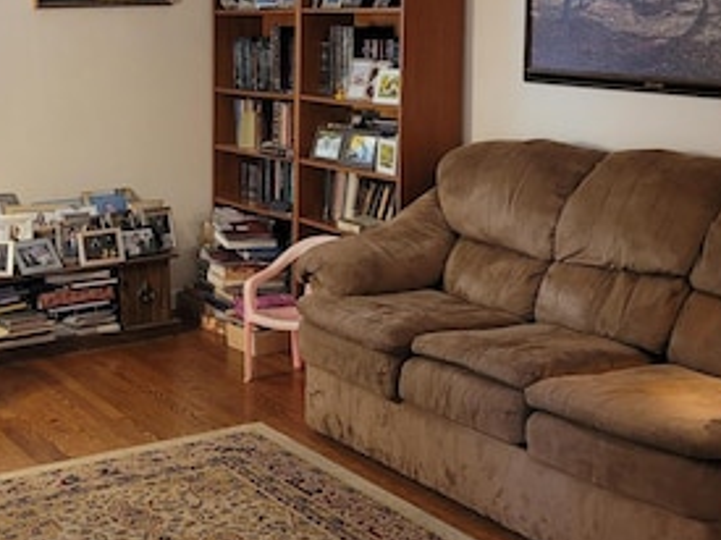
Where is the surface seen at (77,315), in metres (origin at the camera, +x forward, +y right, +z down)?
(5.35, -1.25, 0.20)

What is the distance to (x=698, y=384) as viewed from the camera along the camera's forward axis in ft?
11.1

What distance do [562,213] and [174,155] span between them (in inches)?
96.4

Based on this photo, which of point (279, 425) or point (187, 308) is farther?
point (187, 308)

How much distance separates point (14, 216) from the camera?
5172mm

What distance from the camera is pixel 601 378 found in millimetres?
3388

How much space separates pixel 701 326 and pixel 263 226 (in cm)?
255

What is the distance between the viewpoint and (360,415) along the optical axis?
411 cm

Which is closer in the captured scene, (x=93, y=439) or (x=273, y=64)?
(x=93, y=439)

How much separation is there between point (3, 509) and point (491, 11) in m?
2.59

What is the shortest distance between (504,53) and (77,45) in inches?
81.2

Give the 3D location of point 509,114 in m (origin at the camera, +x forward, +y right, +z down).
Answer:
(4.74, 0.57, -0.60)

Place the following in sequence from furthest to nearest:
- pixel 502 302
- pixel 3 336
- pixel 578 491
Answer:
1. pixel 3 336
2. pixel 502 302
3. pixel 578 491

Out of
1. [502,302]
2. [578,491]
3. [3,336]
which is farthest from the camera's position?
[3,336]

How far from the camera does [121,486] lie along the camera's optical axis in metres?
3.83

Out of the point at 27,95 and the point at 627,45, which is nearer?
the point at 627,45

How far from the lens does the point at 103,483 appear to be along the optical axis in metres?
3.85

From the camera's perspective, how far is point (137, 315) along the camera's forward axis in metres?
5.54

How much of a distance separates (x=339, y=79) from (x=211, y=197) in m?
1.20

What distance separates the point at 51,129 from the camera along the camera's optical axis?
559 centimetres

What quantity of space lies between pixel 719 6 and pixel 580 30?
0.60 meters

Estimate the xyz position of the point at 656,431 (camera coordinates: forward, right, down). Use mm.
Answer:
(3057, 710, 386)

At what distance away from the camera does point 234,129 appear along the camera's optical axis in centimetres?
603
